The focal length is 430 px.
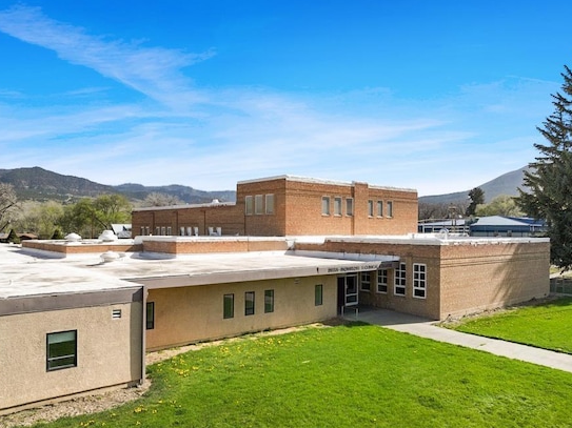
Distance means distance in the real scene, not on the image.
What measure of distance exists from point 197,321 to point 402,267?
1130 cm

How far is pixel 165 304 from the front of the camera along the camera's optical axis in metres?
15.4

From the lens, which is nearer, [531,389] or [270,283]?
[531,389]

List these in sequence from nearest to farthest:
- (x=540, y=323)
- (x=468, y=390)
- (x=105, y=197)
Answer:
(x=468, y=390)
(x=540, y=323)
(x=105, y=197)

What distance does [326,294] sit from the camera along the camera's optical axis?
67.9ft

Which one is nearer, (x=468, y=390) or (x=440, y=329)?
(x=468, y=390)

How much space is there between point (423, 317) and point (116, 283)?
14628 mm

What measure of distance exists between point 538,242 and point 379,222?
11.4m

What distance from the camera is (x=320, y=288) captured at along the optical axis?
20.5m

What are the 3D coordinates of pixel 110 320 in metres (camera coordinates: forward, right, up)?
(11.39, -4.61, -2.80)

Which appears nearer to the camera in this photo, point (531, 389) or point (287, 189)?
point (531, 389)

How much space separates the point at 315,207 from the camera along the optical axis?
30.5 metres

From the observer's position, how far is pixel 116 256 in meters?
20.7

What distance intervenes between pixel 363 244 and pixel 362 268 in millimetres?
4000

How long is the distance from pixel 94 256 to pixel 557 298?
29.1 meters

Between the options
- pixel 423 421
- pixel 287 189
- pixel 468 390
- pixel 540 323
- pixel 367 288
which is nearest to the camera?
pixel 423 421

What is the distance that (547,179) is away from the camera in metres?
35.7

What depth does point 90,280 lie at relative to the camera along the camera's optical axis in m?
13.5

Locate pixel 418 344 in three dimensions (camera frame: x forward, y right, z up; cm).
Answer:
(1580, 490, -482)

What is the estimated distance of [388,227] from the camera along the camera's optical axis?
117 ft

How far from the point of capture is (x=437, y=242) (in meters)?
20.6

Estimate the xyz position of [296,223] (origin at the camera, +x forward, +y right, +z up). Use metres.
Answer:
(29.50, 0.73, -0.66)

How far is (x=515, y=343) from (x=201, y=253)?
15993 mm
